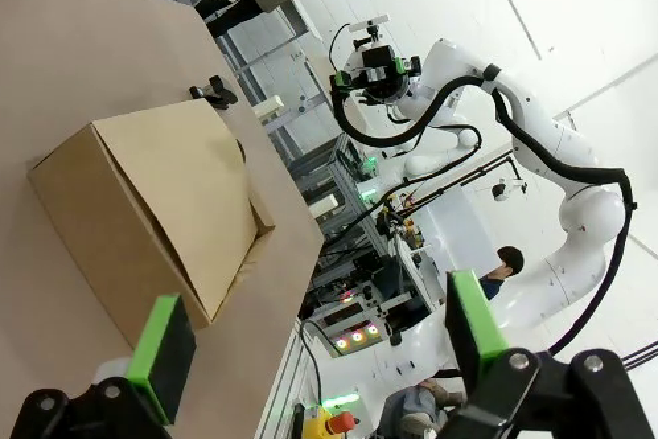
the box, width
18 cm.
